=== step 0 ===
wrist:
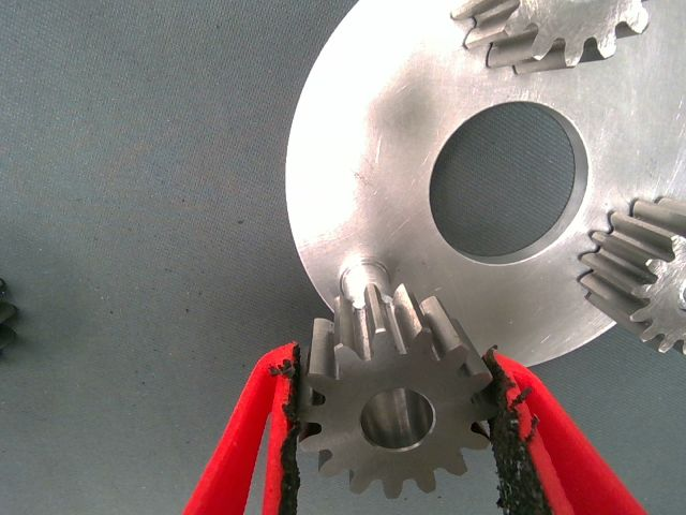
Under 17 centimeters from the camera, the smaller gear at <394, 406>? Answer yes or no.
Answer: yes
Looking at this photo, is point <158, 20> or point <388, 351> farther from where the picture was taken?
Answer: Point <158, 20> sits farther back.
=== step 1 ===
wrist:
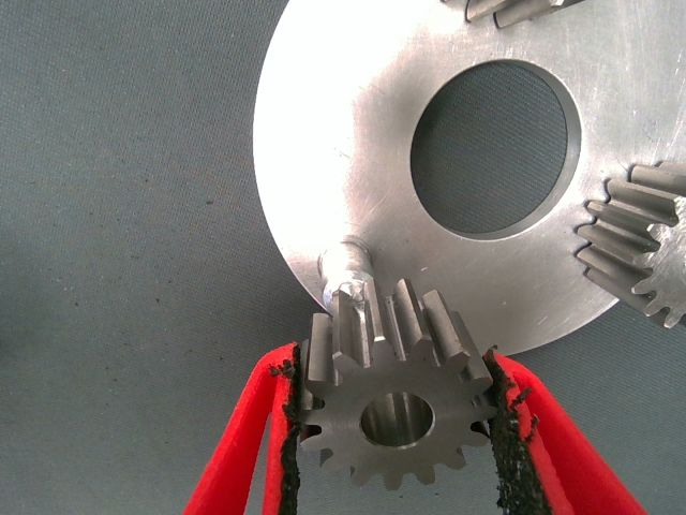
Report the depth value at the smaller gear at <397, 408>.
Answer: The depth is 9 centimeters.
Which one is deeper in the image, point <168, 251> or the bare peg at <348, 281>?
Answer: I think point <168, 251>.
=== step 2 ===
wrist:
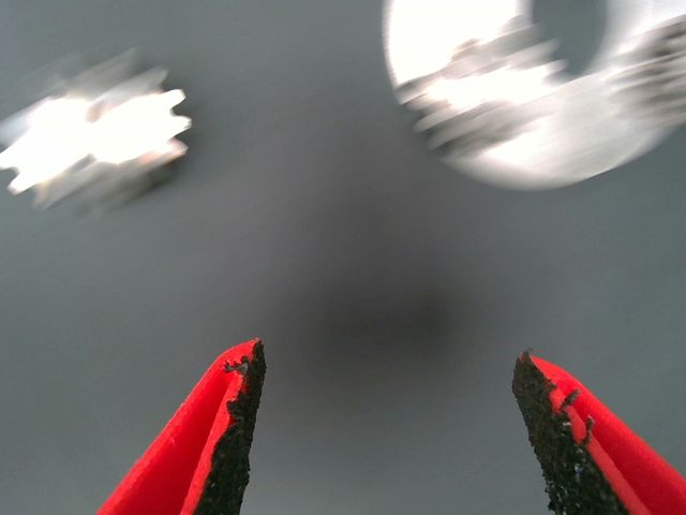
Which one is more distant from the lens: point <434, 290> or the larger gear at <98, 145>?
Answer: I'd go with point <434, 290>.
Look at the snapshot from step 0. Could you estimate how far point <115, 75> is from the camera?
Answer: 12 centimeters.
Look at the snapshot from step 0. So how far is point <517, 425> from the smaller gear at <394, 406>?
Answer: Somewhere around 3 centimeters.
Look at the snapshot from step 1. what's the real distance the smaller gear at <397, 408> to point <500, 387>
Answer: I get 2 centimeters.
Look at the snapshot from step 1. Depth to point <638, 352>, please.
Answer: Roughly 16 centimeters.
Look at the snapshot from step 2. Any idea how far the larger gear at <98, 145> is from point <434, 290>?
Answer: I'd say 16 centimeters.
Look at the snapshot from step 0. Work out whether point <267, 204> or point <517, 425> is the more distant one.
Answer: Point <267, 204> is deeper.
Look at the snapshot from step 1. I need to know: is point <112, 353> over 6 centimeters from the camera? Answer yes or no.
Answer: yes
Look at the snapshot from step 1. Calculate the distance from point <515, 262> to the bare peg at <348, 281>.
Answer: About 6 centimeters.
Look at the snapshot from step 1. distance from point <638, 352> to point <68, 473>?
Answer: Around 22 centimeters.
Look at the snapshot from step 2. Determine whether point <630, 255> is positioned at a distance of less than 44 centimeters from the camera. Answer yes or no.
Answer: yes
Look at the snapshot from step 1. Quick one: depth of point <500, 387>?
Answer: The camera is 8 centimeters from point <500, 387>.
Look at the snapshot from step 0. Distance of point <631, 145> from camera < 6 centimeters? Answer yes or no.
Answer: no
